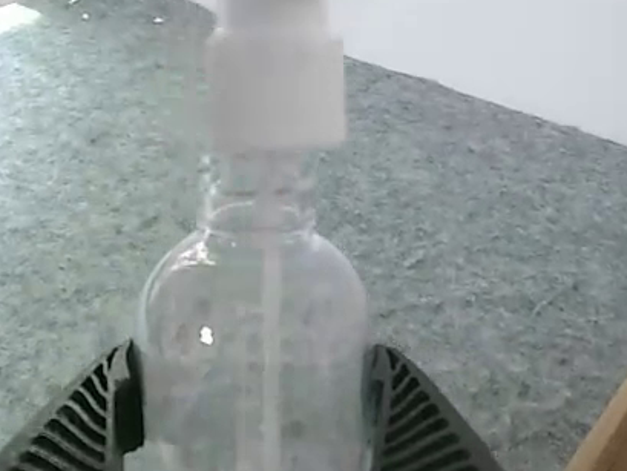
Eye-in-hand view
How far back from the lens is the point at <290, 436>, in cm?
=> ~13.2 cm
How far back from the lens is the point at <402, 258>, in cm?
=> ~34.7 cm
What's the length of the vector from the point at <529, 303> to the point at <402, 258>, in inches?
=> ~2.5 in
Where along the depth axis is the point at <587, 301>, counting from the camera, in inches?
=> ~13.0 in
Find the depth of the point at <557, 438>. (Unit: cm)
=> ~27.2 cm
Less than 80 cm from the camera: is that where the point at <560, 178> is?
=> yes
